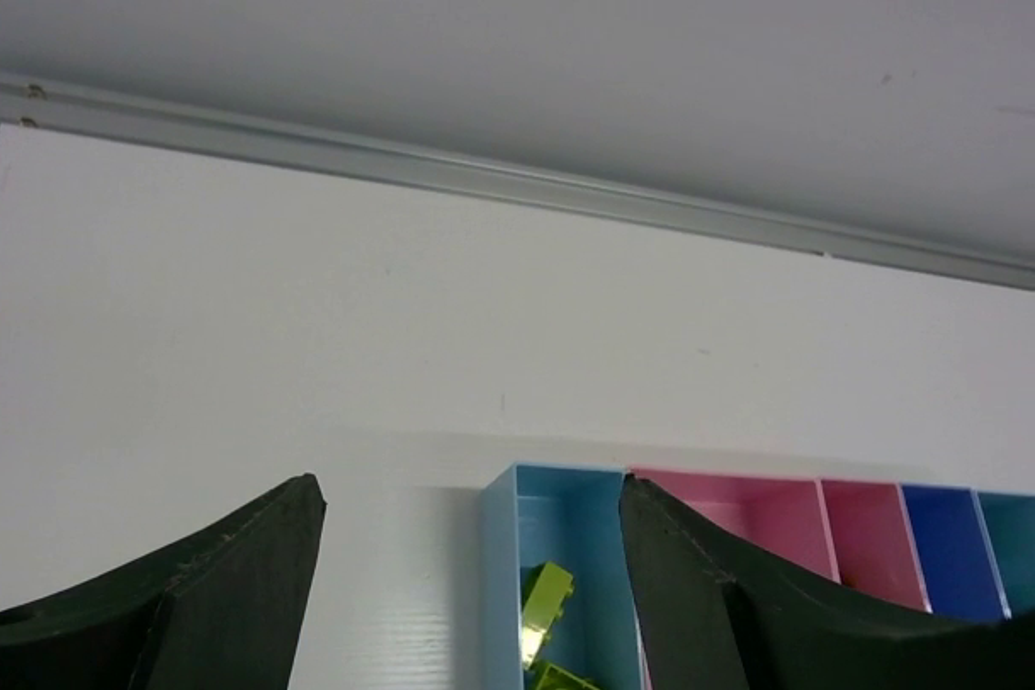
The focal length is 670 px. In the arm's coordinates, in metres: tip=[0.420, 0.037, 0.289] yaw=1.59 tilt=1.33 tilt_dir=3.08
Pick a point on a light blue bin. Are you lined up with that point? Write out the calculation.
Light blue bin: at (546, 510)
Going straight down, the gripper lands at: (342, 636)
Gap right in the picture ≈ 0.129 m
Gap up in the picture ≈ 0.086 m
Picture right, in the arm's axes = (cos(yaw), sin(yaw)) = (cos(1.59), sin(1.59)) = (-0.019, 1.000)
Picture up, in the arm's axes = (-sin(yaw), cos(yaw)) = (-1.000, -0.019)
Move = gap right × picture right + gap up × picture up = 0.129 × (-0.019, 1.000) + 0.086 × (-1.000, -0.019) = (-0.088, 0.127) m
Goal = tip + move = (0.420, 0.037) + (-0.088, 0.127) = (0.332, 0.164) m
Length of the move = √((-0.088)² + 0.127²) = 0.155 m
Lined up (within 0.02 m)? 0.155 ≥ 0.02, so no
